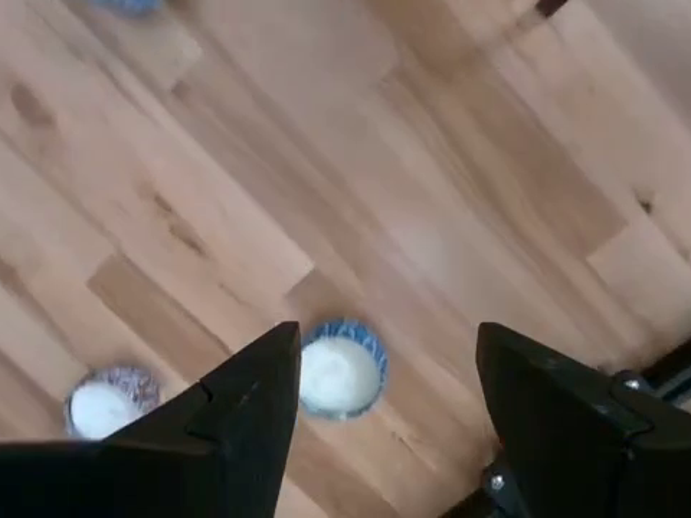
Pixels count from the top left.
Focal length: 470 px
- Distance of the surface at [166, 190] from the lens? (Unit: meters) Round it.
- 0.32 m or so.
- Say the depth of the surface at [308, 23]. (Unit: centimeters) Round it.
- It's 29 cm away.
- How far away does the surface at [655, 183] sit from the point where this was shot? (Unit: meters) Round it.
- 0.29 m, roughly.
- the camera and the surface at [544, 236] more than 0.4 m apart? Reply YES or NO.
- NO
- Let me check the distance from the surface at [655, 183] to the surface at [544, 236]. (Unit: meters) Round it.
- Approximately 0.08 m.
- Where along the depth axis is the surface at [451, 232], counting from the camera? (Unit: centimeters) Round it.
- Estimated at 31 cm.
